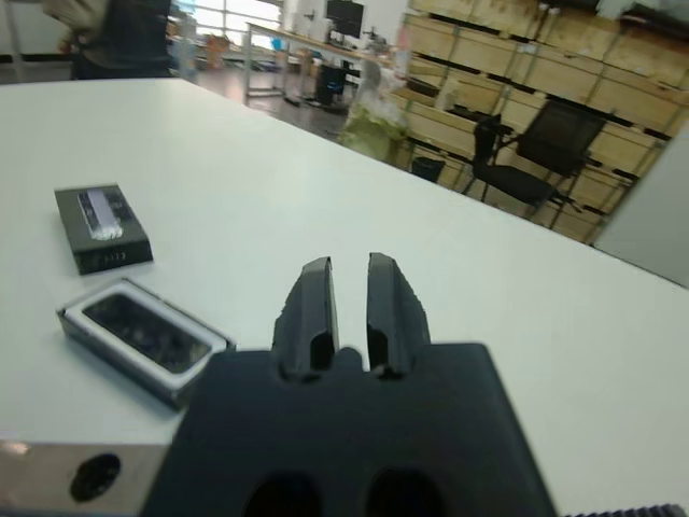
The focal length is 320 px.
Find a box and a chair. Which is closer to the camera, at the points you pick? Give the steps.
Box: pixel (76, 318), depth ≈ 20.0 cm
Chair: pixel (538, 150), depth ≈ 205.2 cm
Compare the depths: 20.0 < 205.2
Answer: box
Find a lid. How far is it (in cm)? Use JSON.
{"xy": [101, 226], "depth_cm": 26.9}
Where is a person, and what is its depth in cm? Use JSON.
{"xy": [117, 32], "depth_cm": 160.5}
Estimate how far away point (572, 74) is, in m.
2.01
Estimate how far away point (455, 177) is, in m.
2.51
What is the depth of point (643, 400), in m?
0.29
